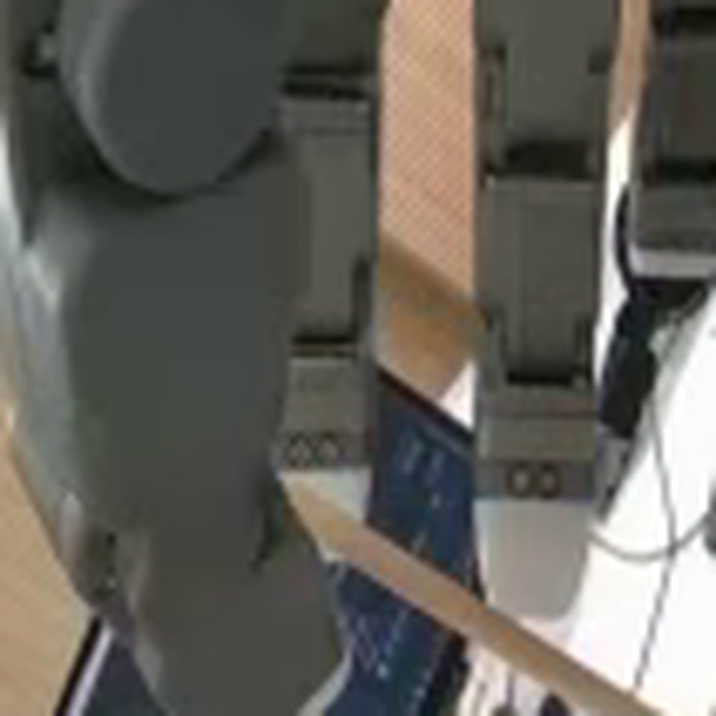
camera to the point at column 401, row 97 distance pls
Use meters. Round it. 2.51 m.
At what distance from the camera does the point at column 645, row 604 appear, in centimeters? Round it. 65 cm.
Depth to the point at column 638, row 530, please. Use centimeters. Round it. 74 cm.
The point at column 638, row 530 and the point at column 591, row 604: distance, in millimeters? 77 mm.
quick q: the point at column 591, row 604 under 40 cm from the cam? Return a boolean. False
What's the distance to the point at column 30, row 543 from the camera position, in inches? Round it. 104 in.
